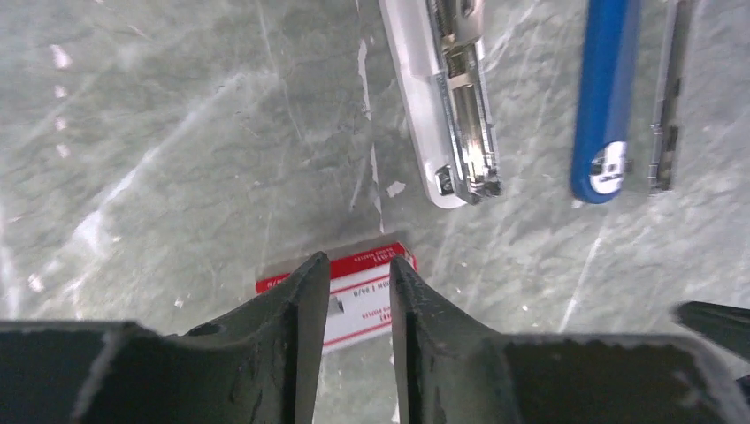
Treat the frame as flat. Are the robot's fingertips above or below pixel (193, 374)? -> above
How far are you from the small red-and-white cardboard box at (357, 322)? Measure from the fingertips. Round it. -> approx 4 centimeters
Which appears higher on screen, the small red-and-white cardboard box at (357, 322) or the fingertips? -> the fingertips
